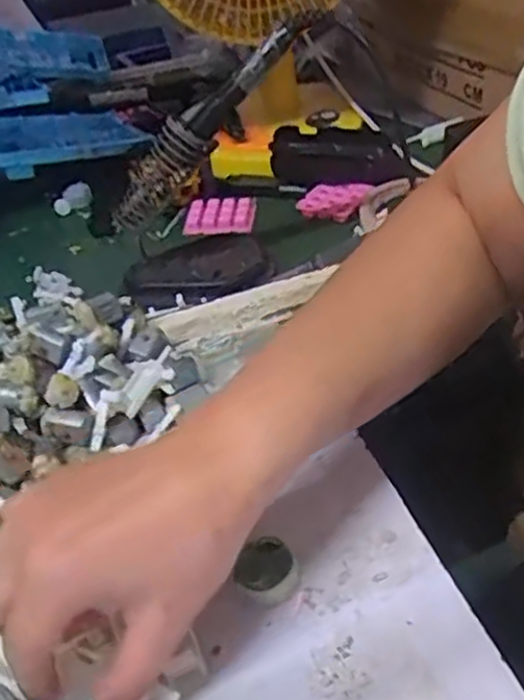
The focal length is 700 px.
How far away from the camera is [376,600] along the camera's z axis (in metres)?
0.331

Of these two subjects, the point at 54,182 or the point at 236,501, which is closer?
the point at 236,501

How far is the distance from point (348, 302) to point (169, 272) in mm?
241

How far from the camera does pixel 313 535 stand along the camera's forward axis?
370mm

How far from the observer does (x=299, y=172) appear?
2.215ft

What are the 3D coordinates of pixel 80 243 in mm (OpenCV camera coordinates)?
(-152, -87, 648)

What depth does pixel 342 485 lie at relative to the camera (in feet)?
1.266

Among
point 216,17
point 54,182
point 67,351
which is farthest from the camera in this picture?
point 54,182

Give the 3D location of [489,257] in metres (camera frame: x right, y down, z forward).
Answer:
(0.121, -0.047, 0.370)

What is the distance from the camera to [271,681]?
306 millimetres

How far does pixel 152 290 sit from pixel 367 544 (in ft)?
0.930

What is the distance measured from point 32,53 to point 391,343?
2.558ft

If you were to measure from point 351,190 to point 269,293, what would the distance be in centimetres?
17.5

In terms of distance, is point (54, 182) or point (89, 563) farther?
point (54, 182)

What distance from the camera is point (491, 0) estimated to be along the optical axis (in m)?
0.629

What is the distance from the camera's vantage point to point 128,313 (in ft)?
1.646

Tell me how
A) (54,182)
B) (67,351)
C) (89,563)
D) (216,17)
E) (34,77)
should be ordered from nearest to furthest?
1. (89,563)
2. (67,351)
3. (216,17)
4. (54,182)
5. (34,77)

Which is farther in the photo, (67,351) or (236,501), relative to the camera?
(67,351)

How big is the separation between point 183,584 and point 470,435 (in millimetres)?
733

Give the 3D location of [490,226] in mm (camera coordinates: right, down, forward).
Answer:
(119, -62, 361)

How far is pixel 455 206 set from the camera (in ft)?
1.196

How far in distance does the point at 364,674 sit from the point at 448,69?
0.627 meters

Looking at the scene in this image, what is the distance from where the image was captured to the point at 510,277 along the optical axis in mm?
378
